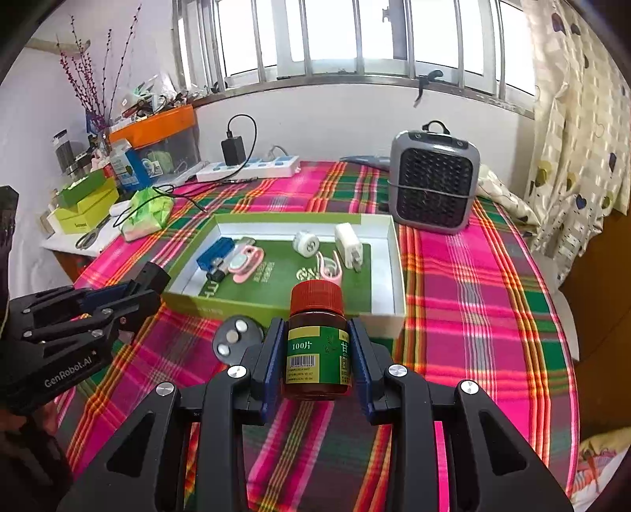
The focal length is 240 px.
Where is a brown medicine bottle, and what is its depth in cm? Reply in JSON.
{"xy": [317, 347], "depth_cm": 9.7}
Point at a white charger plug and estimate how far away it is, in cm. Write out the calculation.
Location: (349, 244)
Opposite edges: (339, 223), (360, 270)
Apparent size = √((360 - 339)² + (270 - 223)²) = 51 px
Real size ≈ 5.6 cm
Depth = focal length · real size / apparent size = 240 · 5.6 / 51 = 26.4 cm
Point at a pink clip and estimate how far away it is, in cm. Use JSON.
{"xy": [329, 270], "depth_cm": 24.6}
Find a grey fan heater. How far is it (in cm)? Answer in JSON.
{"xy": [434, 184], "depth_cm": 26.0}
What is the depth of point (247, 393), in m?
0.073
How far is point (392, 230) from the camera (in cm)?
26.4
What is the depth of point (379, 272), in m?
0.257
